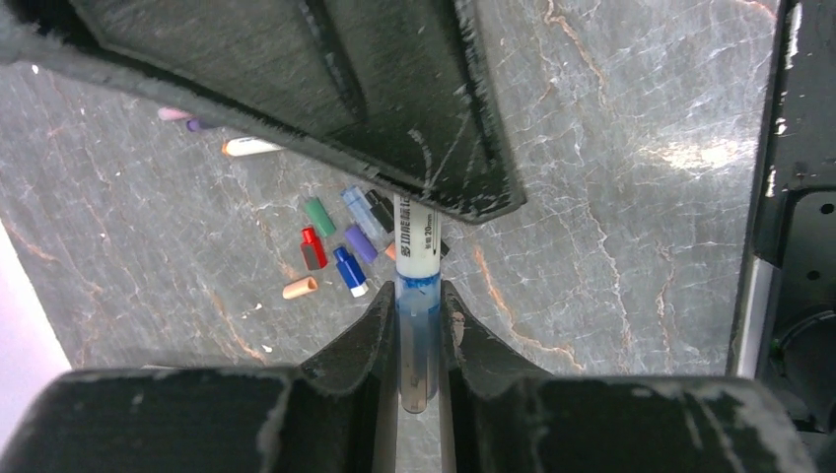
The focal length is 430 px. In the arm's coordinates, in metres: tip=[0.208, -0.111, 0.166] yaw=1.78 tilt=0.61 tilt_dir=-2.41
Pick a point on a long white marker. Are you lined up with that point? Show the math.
Long white marker: at (416, 219)
Spot straight below the gripper: (497, 185)
Offset right in the image ≈ 0.010 m, after correcting for the viewing angle (in raw pixels, the point is left of the landing spot)
Offset up in the image ≈ 0.037 m, after correcting for the viewing angle (in raw pixels, the point is below the landing spot)
Image right, in the arm's axes = (cos(yaw), sin(yaw)) = (cos(1.78), sin(1.78)) = (-0.208, 0.978)
Image up, in the arm's axes = (-sin(yaw), cos(yaw)) = (-0.978, -0.208)
Move = offset right * image right + offset up * image up = 0.010 * (-0.208, 0.978) + 0.037 * (-0.978, -0.208) = (-0.038, 0.002) m
New position = tip + move = (0.208, -0.111) + (-0.038, 0.002) = (0.170, -0.109) m
Distance to move = sqrt((-0.038)^2 + 0.002^2) = 0.038 m
Lined up (within 0.02 m)? 0.038 >= 0.02, so no
